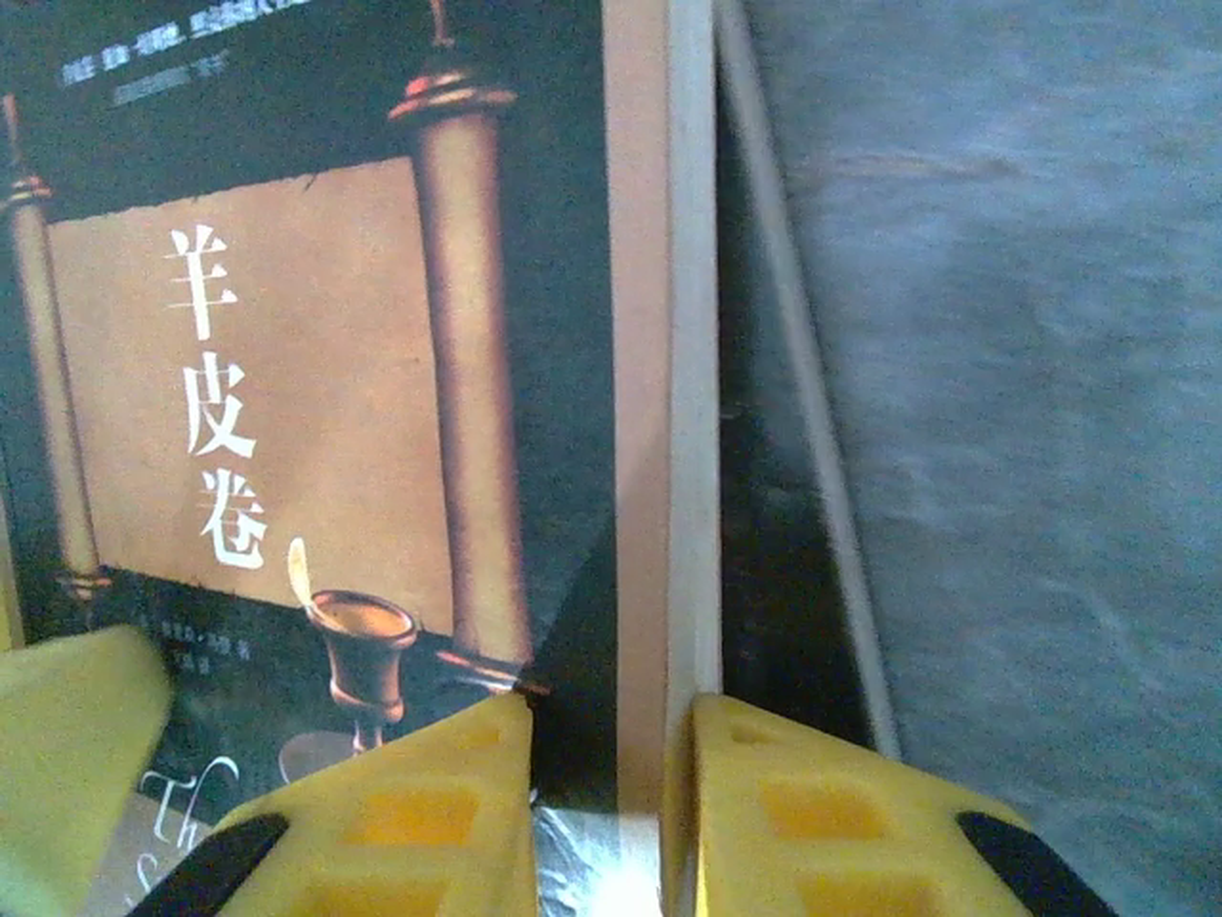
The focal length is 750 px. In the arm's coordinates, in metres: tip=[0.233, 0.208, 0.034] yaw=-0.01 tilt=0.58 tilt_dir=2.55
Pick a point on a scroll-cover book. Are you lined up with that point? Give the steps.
Scroll-cover book: at (325, 383)
Going straight down, the gripper lands at: (621, 733)
Gap right in the picture ≈ -0.039 m
Gap up in the picture ≈ 0.043 m
Picture right, in the arm's axes = (cos(yaw), sin(yaw)) = (cos(-0.01), sin(-0.01)) = (1.000, -0.010)
Picture up, in the arm's axes = (-sin(yaw), cos(yaw)) = (0.010, 1.000)
Move = gap right × picture right + gap up × picture up = -0.039 × (1.000, -0.010) + 0.043 × (0.010, 1.000) = (-0.039, 0.043) m
Target = tip + move = (0.233, 0.208) + (-0.039, 0.043) = (0.194, 0.251) m
Distance to move = √((-0.039)² + 0.043²) = 0.058 m
Lined up (within 0.02 m)? 0.058 ≥ 0.02, so no
